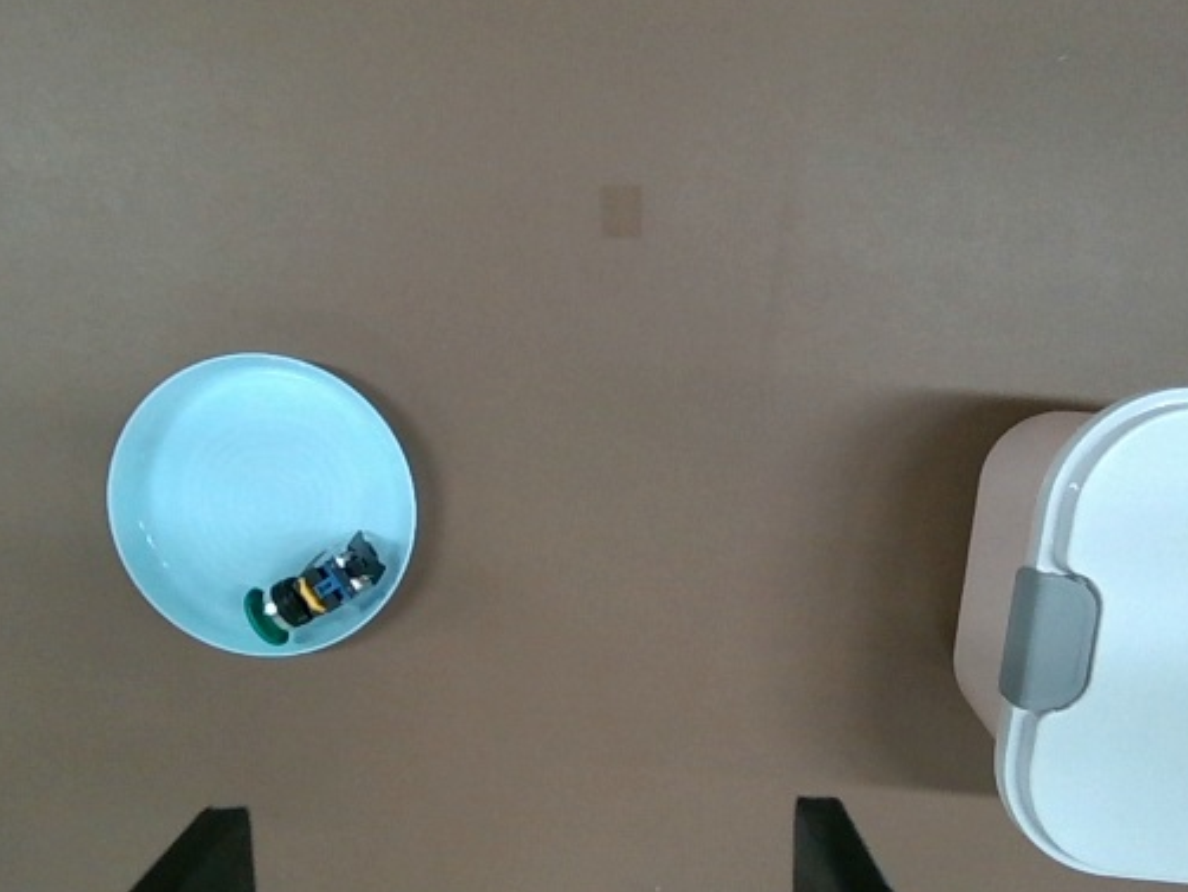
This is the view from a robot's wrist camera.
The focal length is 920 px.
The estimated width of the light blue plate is 183 mm.
